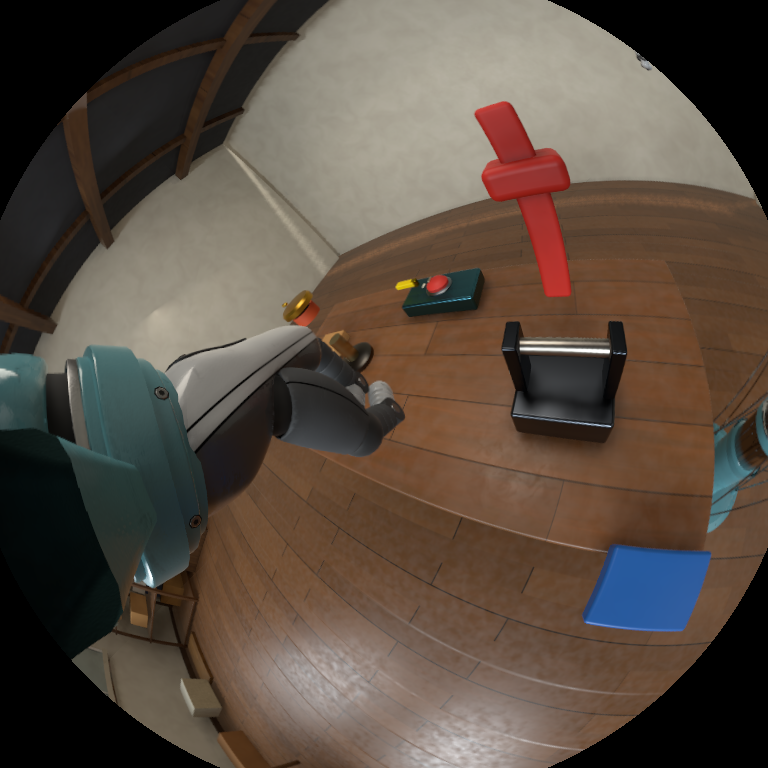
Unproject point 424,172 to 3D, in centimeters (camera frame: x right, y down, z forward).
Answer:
(61.3, -320.4, 283.2)

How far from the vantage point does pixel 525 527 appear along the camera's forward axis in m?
0.361

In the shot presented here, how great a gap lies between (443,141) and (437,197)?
1002 mm

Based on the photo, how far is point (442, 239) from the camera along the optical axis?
2.816 meters

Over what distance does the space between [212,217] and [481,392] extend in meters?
5.078

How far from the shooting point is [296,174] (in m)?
3.438

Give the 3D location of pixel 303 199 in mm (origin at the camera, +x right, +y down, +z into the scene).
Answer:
(-1651, -3784, 4010)

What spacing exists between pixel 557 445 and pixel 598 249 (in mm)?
2099

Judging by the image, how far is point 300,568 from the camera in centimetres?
146.9

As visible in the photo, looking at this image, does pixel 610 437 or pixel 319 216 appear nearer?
pixel 610 437

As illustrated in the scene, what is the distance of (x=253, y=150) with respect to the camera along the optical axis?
9.661ft

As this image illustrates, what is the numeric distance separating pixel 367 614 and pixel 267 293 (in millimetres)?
4774

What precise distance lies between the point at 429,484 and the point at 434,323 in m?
0.517

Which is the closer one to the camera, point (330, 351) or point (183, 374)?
point (183, 374)

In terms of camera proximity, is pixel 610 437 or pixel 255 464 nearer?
pixel 255 464

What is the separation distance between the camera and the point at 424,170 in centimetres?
279.9

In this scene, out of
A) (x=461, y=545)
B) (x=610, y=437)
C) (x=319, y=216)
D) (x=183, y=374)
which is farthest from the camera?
(x=319, y=216)

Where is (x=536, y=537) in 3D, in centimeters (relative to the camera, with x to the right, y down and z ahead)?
(27.7, 27.9, 33.9)

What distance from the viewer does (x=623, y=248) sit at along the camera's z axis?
45.63 inches

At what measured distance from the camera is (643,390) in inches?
12.58

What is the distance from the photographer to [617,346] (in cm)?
22.8

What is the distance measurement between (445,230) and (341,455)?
130.90 inches

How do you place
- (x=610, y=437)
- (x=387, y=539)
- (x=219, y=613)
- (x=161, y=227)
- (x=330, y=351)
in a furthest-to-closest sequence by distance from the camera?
(x=161, y=227) > (x=219, y=613) > (x=387, y=539) > (x=610, y=437) > (x=330, y=351)
